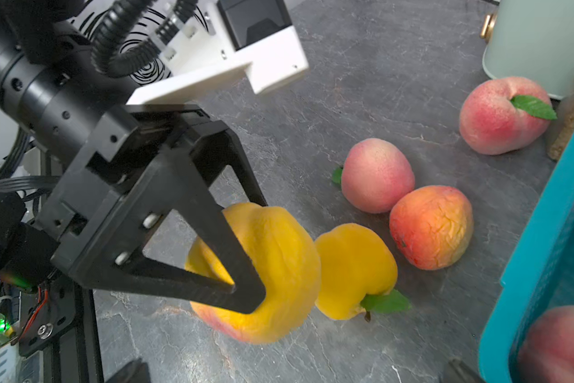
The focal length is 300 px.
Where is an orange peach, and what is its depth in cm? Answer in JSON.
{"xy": [431, 216], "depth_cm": 25.5}
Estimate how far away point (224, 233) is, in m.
0.132
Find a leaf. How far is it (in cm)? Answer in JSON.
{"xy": [539, 109], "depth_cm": 28.4}
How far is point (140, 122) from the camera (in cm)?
12.9
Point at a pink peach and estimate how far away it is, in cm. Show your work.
Position in the image: (497, 128)
Opposite edges: (499, 79), (510, 150)
Size in the image = sqrt((510 - 499)^2 + (150 - 79)^2) = 72 px
Actual size: about 6.9 cm
Distance from the camera = focal length * actual size / size in the image = 300 * 6.9 / 72 = 28.8 cm
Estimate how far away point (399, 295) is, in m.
0.247
